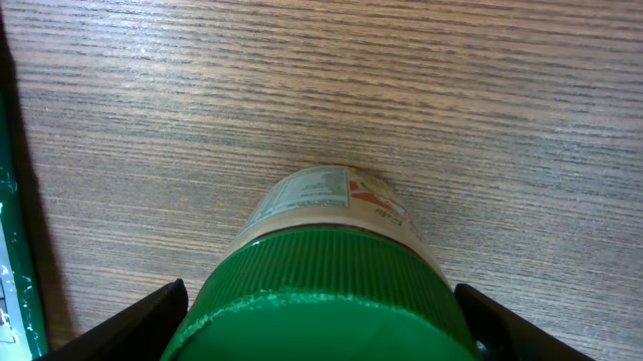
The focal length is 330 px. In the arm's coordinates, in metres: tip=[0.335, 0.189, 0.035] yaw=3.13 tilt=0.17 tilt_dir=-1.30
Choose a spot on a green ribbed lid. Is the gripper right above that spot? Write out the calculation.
Green ribbed lid: pixel (325, 294)
Where the gripper would land: (323, 233)
Offset right in the picture ≈ 0.003 m
Offset up in the picture ≈ 0.024 m (measured in the arm's xy plane; from this camera angle, the point appears below the landing spot)
Picture right, in the arm's axes = (cos(yaw), sin(yaw)) = (cos(3.13), sin(3.13)) = (-1.000, 0.012)
Picture up, in the arm's axes = (-sin(yaw), cos(yaw)) = (-0.012, -1.000)
Move = offset right · picture right + offset up · picture up = 0.003 · (-1.000, 0.012) + 0.024 · (-0.012, -1.000) = (-0.003, -0.024) m
Goal = tip + move = (0.335, 0.189) + (-0.003, -0.024) = (0.332, 0.165) m
Length of the move = √((-0.003)² + (-0.024)²) = 0.024 m
Lined up (within 0.02 m)? 0.024 ≥ 0.02, so no
